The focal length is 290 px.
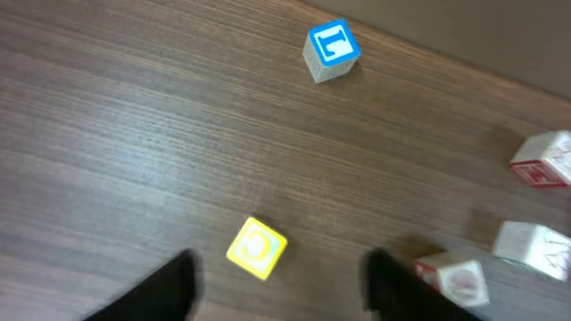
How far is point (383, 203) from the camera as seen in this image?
22.8cm

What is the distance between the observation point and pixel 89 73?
0.222m

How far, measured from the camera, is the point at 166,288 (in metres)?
0.070

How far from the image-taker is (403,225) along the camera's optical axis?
227mm

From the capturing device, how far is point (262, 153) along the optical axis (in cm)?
22.5

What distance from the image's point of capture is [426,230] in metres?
0.228

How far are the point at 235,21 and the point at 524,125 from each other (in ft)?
0.855

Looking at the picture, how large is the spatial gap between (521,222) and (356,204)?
0.458 feet

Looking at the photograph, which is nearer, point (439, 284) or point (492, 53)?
point (439, 284)

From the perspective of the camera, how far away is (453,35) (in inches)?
9.46

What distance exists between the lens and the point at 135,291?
0.214 ft

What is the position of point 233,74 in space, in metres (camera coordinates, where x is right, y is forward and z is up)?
(-0.043, 0.231, 0.069)

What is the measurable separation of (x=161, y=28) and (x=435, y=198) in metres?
0.260

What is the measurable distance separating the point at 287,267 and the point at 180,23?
21.1 cm

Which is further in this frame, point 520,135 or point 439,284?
point 520,135

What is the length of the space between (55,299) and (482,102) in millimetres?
363

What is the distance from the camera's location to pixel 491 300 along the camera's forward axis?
0.739 ft

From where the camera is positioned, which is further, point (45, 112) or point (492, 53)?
point (492, 53)

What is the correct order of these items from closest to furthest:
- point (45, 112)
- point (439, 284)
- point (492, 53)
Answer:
point (439, 284)
point (45, 112)
point (492, 53)

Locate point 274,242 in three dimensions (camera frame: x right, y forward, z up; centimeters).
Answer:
(-0.8, 18.7, -5.3)

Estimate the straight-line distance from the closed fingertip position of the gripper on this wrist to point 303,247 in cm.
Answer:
12.8

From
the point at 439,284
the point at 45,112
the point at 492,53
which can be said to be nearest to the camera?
the point at 439,284

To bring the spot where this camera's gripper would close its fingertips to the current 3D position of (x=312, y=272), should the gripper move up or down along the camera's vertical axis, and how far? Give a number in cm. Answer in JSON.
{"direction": "down", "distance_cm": 5.0}

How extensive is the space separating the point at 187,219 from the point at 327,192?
0.353 feet

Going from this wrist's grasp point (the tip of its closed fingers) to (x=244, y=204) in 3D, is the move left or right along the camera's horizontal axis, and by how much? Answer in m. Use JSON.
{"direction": "left", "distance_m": 0.031}

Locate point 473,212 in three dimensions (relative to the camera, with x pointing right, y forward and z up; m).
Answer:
(0.151, 0.233, -0.042)

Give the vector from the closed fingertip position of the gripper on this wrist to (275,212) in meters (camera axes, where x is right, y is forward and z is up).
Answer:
(-0.008, 0.125, -0.005)
